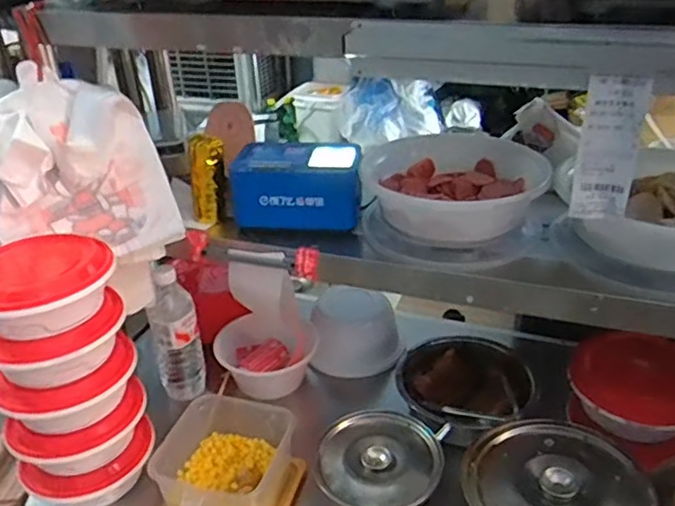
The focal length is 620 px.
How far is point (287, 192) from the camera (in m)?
0.816
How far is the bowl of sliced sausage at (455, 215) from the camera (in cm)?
80.5
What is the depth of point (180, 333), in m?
0.926
